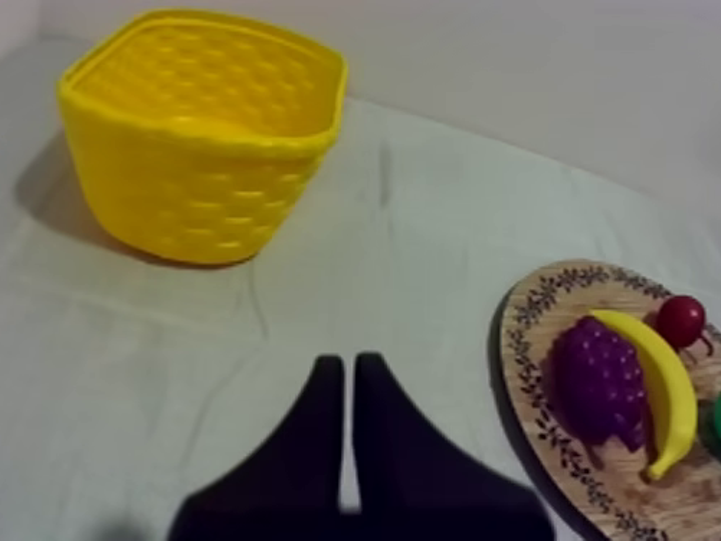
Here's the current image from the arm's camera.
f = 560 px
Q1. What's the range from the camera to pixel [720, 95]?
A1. It's 63.5 centimeters away.

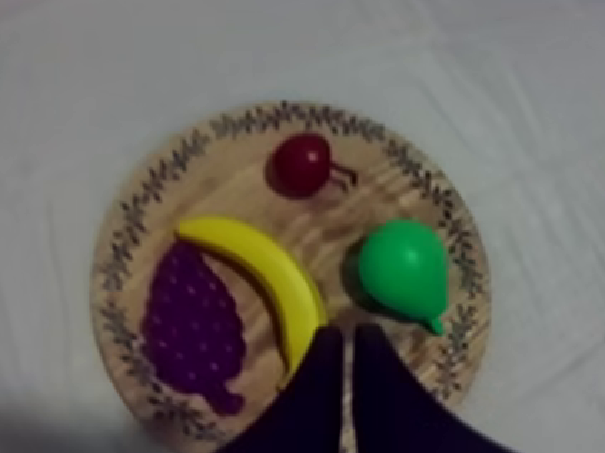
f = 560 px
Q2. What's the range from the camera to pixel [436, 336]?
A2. It's 44.0 centimeters away.

